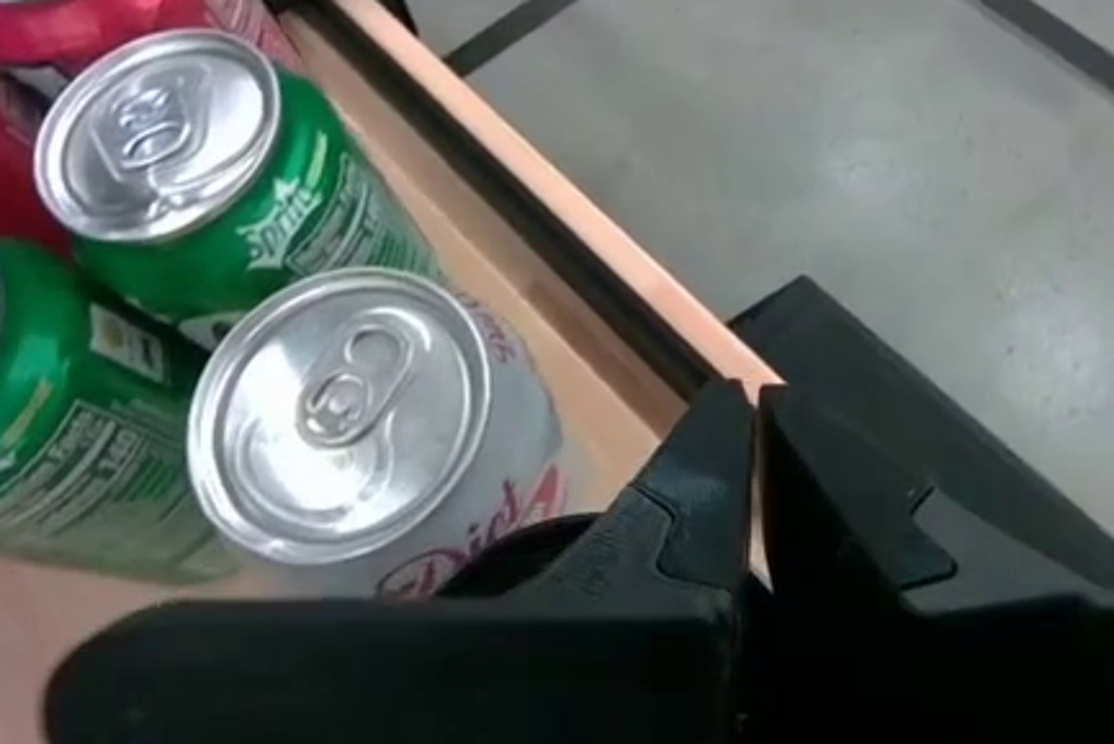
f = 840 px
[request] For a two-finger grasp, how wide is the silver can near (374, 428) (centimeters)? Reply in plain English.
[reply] From the image, the width of the silver can near (374, 428) is estimated at 5.9 cm.
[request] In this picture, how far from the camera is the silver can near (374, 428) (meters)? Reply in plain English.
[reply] In camera coordinates, the silver can near (374, 428) has a depth of 0.146 m.
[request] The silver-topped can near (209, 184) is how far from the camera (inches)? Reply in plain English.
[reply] The depth of the silver-topped can near (209, 184) is 6.7 in.
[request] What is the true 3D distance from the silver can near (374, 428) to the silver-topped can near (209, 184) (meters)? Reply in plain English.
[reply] The direct distance between the silver can near (374, 428) and the silver-topped can near (209, 184) works out to 0.066 m.
